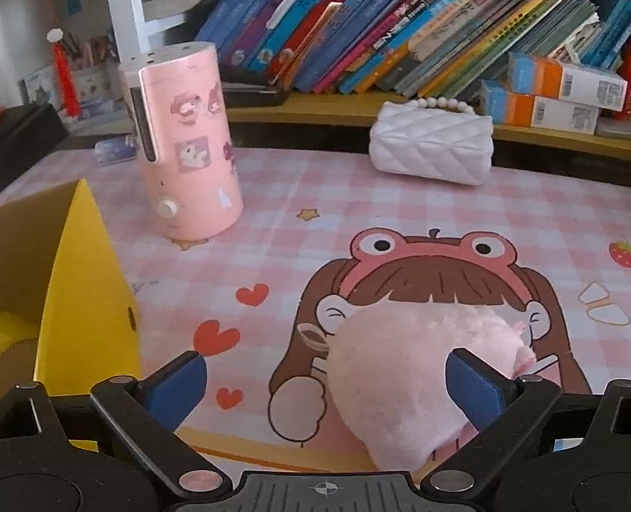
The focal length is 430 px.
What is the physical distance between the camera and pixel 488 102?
43.6cm

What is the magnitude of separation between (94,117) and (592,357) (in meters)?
0.756

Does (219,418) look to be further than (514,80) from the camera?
No

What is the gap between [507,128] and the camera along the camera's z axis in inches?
17.07

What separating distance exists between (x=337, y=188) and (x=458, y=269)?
6.13 inches

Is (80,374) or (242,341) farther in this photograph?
(242,341)

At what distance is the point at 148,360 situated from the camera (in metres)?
0.268

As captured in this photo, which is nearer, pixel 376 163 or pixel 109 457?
pixel 109 457

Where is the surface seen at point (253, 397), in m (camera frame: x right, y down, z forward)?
(-0.037, 0.084, 0.244)

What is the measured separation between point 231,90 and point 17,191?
0.336 m

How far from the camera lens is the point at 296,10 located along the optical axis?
0.469 m

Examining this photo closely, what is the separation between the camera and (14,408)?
74 mm

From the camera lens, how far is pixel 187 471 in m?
0.063

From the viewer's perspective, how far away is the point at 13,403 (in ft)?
0.245

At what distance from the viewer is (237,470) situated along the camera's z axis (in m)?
0.208

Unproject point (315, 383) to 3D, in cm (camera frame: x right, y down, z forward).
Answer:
(0.0, 7.7, 25.0)

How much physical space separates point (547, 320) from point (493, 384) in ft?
0.672
